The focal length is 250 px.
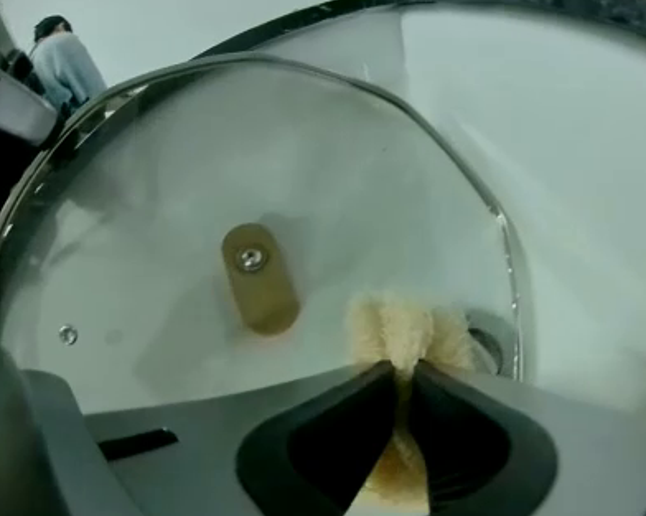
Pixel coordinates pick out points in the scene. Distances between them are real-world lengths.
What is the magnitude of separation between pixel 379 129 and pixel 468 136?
0.075 m

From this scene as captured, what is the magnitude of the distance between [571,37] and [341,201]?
0.170m

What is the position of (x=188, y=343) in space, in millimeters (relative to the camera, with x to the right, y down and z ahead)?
(-100, 62, 180)

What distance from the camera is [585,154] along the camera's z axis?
66mm

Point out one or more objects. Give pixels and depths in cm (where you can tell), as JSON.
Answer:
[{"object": "tan knob", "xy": [257, 277]}, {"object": "pale yellow sponge", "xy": [404, 328], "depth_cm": 10.6}]

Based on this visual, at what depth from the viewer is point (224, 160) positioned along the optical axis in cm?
19.8

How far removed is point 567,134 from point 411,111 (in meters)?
0.138

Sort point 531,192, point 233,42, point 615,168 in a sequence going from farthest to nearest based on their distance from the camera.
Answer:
1. point 233,42
2. point 531,192
3. point 615,168

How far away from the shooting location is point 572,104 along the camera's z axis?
0.061 m

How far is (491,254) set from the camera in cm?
15.0

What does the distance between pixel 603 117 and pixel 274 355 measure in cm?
22.4

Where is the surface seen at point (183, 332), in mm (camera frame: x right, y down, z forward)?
(-104, 54, 182)

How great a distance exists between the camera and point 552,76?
0.064 metres

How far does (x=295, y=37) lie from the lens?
0.533ft

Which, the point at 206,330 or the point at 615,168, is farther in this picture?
the point at 206,330

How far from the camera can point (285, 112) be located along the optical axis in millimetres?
191

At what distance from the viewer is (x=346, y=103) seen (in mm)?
188
